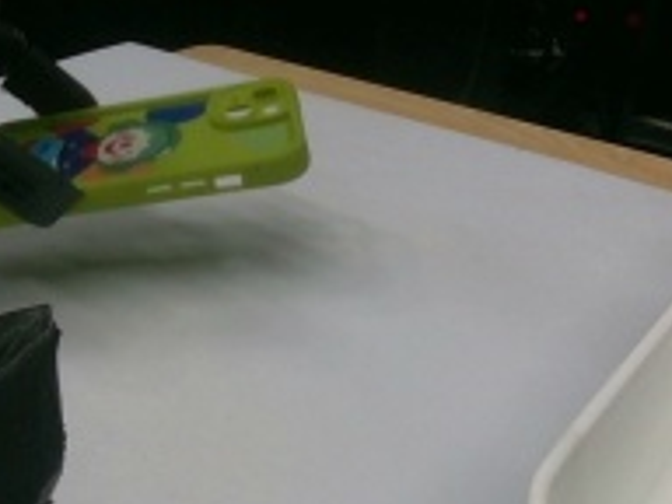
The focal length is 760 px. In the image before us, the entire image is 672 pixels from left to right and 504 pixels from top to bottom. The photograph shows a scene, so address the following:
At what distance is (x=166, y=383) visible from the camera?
0.291 m

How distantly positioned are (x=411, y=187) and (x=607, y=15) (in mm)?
1827

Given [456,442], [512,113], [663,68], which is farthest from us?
[663,68]

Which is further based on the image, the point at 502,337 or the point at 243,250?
the point at 243,250

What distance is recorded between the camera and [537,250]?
0.385m

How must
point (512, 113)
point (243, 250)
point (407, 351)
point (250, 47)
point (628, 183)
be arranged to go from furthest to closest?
point (512, 113), point (250, 47), point (628, 183), point (243, 250), point (407, 351)

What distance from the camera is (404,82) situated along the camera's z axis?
174.8 cm

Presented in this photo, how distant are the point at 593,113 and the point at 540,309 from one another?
2.010 m

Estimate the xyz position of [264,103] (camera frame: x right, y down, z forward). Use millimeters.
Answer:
(-33, -67, 348)

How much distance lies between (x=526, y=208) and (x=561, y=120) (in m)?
1.797

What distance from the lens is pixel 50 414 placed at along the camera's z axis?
85 millimetres

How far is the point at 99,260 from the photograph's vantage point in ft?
1.216

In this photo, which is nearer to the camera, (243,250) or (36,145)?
(36,145)

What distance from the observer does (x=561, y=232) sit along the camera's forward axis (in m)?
0.402

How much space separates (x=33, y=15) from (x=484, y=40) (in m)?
0.889

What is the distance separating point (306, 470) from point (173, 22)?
1.486 m

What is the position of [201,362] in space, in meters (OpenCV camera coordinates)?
(-0.055, 0.045, 0.303)

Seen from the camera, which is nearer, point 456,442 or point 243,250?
point 456,442

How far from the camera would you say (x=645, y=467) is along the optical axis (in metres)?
0.210

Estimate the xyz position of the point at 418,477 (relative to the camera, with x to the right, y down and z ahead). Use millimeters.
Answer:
(27, 76, 252)

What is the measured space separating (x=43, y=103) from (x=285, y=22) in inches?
56.73

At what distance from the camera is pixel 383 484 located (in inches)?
9.78

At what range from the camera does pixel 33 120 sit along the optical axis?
361mm
